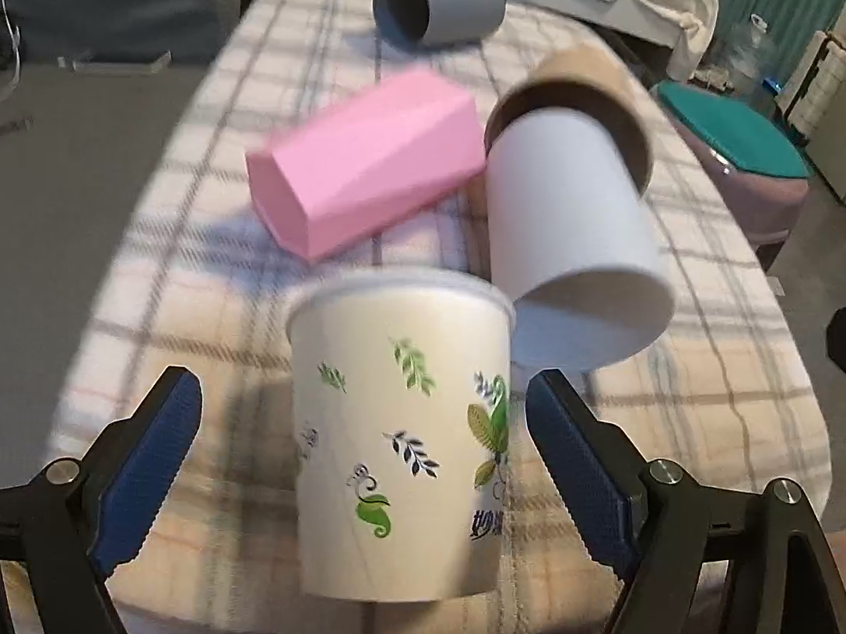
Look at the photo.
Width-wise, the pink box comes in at 5.6 cm.
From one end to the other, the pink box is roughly 10.8 cm.
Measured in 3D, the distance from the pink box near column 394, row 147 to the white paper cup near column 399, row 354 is 10.8 cm.
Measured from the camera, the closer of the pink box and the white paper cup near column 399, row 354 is the white paper cup.
